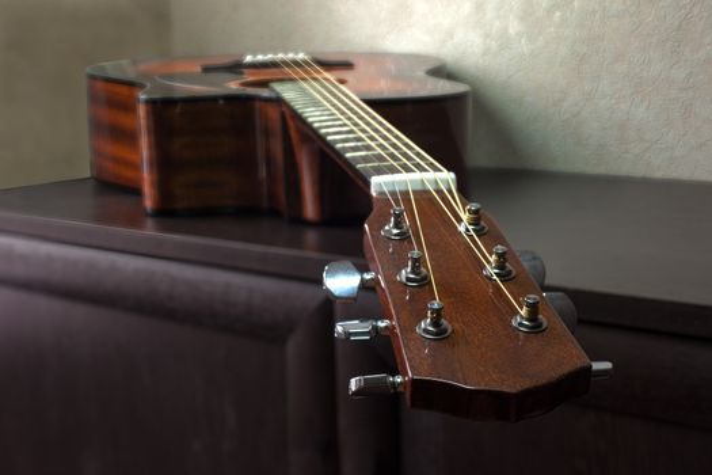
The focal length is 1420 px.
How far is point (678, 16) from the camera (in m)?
1.789
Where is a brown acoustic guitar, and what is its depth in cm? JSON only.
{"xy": [349, 175], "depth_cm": 146.4}
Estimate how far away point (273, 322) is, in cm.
142.1
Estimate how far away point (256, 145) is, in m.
1.555
